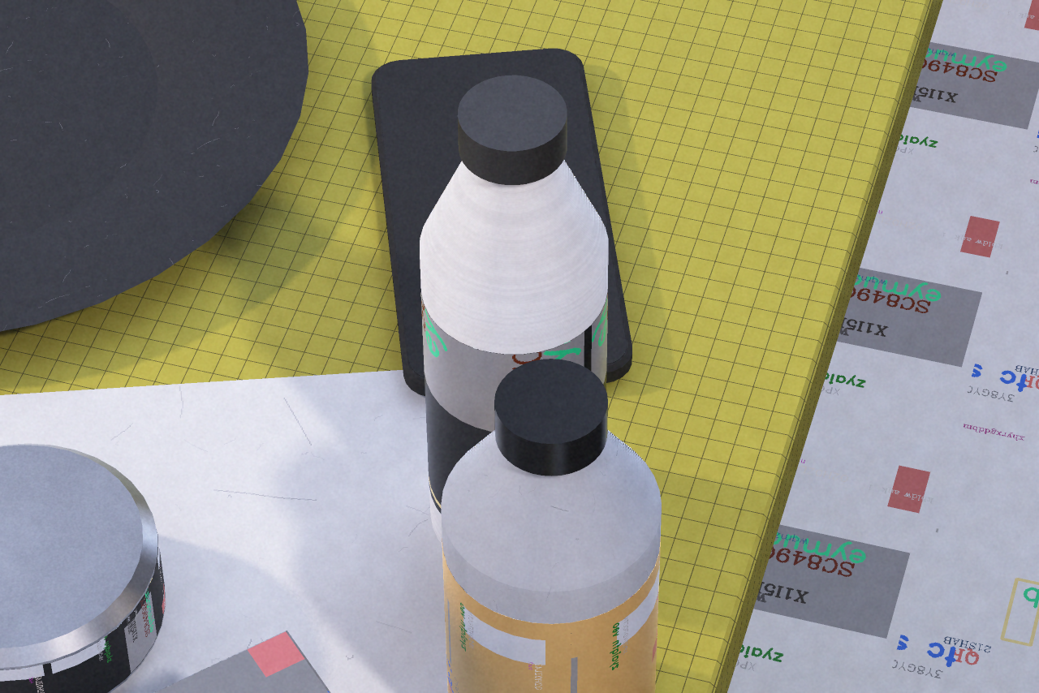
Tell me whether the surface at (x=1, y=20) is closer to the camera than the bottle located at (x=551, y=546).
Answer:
no
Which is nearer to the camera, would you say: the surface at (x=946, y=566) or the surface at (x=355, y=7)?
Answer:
The surface at (x=946, y=566) and the surface at (x=355, y=7) differ in depth, and the closer of them is the surface at (x=355, y=7).
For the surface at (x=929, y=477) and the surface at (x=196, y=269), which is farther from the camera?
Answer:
Comparing how far the surface at (x=929, y=477) and the surface at (x=196, y=269) are from the camera, the farther is the surface at (x=929, y=477).
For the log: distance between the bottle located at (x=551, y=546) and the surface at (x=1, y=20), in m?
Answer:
Going straight from the bottle located at (x=551, y=546) to the surface at (x=1, y=20) covers 0.39m.
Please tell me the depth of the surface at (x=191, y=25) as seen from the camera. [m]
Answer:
The range from the camera to the surface at (x=191, y=25) is 1.20m.
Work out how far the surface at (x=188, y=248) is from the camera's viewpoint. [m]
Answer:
The distance between the lens and the surface at (x=188, y=248) is 1.12m.
